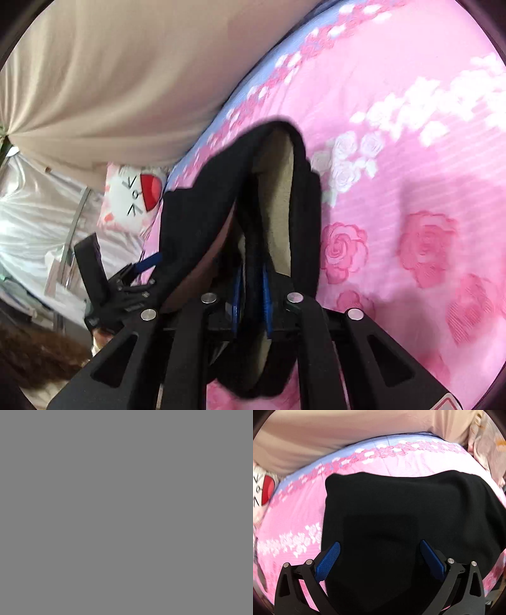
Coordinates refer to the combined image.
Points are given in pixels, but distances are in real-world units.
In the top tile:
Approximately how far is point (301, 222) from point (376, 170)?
6.3 cm

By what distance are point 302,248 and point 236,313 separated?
0.059 meters

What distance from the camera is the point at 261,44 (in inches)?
12.66

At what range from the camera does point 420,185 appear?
0.082 meters

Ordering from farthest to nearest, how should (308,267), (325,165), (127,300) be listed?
(127,300) > (325,165) > (308,267)

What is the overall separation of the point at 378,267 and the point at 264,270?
0.065 m

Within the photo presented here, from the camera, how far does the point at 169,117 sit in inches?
20.03

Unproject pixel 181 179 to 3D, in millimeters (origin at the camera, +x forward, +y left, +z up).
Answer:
(666, 263, 119)

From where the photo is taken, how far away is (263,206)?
0.430 ft

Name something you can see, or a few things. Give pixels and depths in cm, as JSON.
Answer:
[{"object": "white cat-face pillow", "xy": [133, 195], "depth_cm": 82.2}, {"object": "beige curtain", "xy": [126, 79], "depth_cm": 32.5}]

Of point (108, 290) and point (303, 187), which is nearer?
point (303, 187)

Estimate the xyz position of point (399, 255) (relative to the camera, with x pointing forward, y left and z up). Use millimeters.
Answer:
(83, -79, -24)

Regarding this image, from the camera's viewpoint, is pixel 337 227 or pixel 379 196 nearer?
pixel 379 196

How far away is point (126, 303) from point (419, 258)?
0.895 feet

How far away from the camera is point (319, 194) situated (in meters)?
0.139

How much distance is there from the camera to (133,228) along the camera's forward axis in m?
0.864

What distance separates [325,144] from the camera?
0.523 feet

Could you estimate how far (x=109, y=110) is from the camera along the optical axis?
41.2 cm
